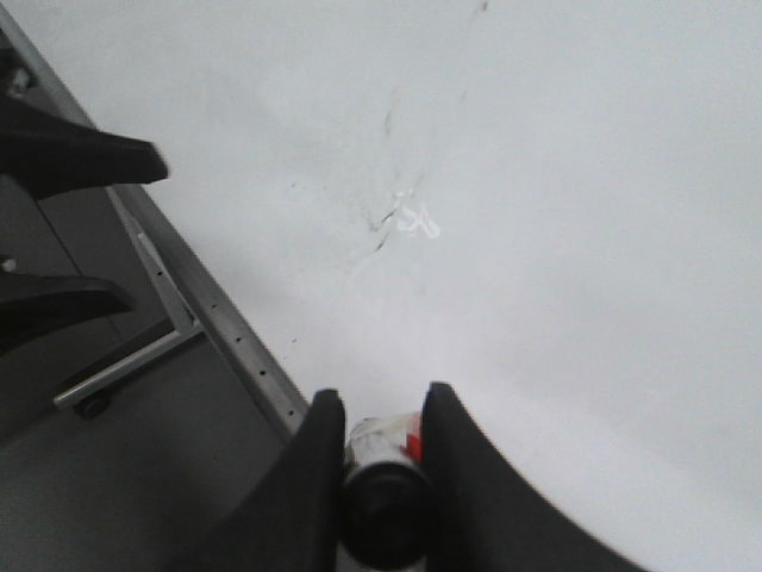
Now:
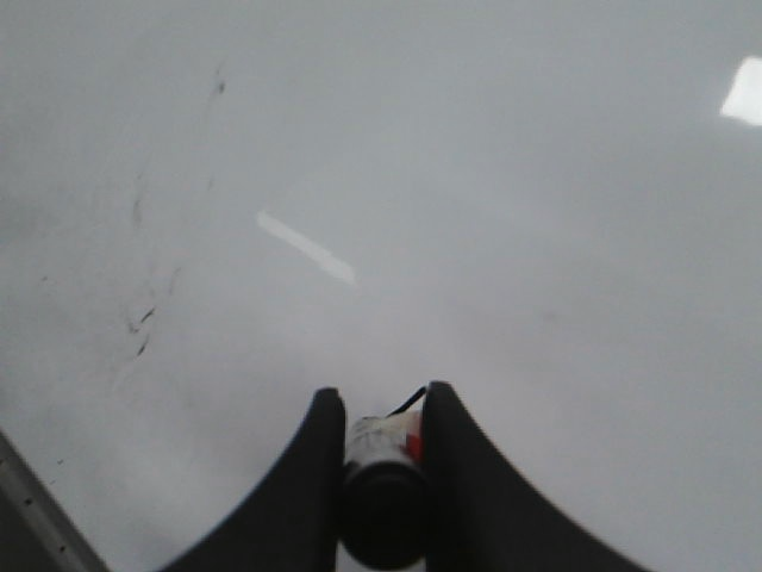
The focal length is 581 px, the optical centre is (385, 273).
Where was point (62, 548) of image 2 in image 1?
[291, 412]
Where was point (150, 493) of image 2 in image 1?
[374, 371]
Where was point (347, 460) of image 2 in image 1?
on the gripper
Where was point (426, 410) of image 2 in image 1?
on the gripper
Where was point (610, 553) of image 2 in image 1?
on the gripper
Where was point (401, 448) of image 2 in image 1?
on the gripper
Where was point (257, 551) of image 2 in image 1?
on the gripper
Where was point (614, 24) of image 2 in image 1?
out of view
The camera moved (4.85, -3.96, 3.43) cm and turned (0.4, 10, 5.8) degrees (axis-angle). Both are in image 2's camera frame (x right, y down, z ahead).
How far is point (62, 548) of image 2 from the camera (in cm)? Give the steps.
Same point in image 1: (291, 412)
Lens distortion: small
With the camera's turn undone = (291, 412) rotated by (-0.4, -10, -5.8) degrees = (198, 437)
Disparity in x = 198 − 62 = 136 px
Pixels from centre = 198 − 385 = -187 px
Depth = (focal length × move right − pixels from centre × move ahead) / disparity = (581 × 4.85 − (-187) × 3.43) / 136 = (2817.85 − (-641.41)) / 136 = 3459.26 / 136 = 25.4 cm
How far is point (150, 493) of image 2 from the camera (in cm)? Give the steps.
Same point in image 1: (374, 371)
Lens distortion: small
With the camera's turn undone = (374, 371) rotated by (-0.4, -10, -5.8) degrees = (282, 383)
Disparity in x = 282 − 150 = 132 px
Pixels from centre = 282 − 385 = -103 px
Depth = (focal length × move right − pixels from centre × move ahead) / disparity = (581 × 4.85 − (-103) × 3.43) / 132 = (2817.85 − (-353.29)) / 132 = 3171.14 / 132 = 24.0 cm
